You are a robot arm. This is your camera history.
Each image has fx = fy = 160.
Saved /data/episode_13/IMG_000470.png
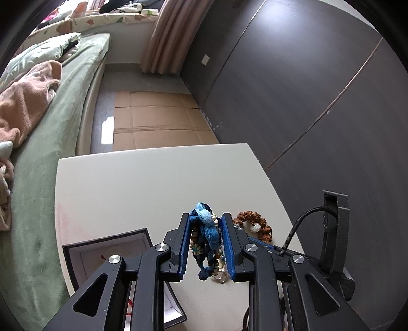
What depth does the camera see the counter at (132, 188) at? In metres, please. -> Approximately 0.230 m.
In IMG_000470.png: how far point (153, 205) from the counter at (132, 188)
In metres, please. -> Approximately 0.045 m.
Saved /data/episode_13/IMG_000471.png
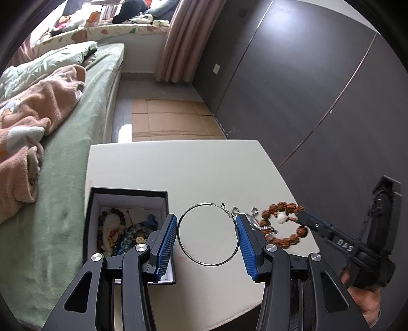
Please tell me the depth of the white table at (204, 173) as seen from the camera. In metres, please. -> Approximately 0.314 m.
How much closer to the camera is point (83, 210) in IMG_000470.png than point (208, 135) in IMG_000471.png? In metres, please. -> 0.948 m.
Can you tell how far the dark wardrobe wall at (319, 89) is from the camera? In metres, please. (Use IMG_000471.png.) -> Approximately 0.489 m.
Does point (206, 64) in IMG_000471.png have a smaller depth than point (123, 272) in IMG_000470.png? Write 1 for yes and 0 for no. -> 0
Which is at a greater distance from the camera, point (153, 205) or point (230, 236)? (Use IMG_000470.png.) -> Point (153, 205).
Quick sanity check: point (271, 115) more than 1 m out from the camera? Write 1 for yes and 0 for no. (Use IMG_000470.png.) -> 0
